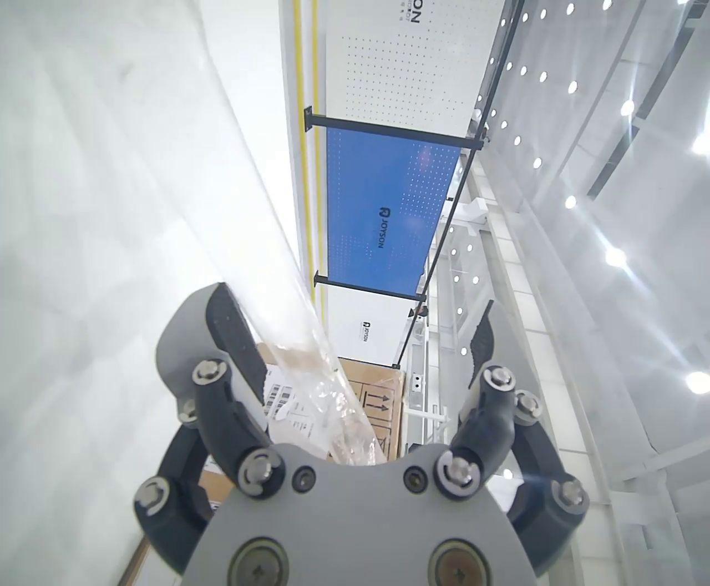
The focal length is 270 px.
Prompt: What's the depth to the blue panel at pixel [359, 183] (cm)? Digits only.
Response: 200

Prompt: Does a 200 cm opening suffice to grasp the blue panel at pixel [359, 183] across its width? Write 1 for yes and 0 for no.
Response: 1

